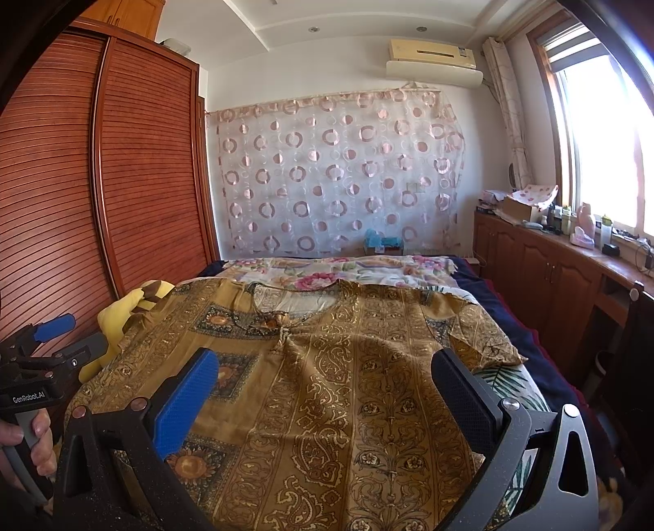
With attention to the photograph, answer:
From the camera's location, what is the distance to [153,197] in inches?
35.31

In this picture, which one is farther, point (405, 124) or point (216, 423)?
point (405, 124)

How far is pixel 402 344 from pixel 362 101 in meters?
2.030

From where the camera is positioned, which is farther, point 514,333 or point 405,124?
point 405,124

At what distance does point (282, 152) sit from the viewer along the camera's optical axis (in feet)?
6.283

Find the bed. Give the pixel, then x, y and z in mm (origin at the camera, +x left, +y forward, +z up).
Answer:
(510, 326), at (-638, 713, -158)

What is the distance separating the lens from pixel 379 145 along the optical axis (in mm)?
1796

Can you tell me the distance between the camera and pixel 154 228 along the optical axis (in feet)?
3.034

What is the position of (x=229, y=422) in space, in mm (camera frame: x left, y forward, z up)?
(105, 238, -155)

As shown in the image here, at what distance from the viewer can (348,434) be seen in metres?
0.214

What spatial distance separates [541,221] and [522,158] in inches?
22.34

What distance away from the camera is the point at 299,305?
0.483 m

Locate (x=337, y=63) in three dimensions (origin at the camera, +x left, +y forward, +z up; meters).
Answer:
(-0.098, 1.579, 1.810)

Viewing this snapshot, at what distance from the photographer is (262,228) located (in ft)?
7.137

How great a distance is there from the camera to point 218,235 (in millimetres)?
2262

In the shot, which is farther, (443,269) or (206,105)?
(206,105)

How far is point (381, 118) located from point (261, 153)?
40.03 inches

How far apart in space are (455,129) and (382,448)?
7.270ft
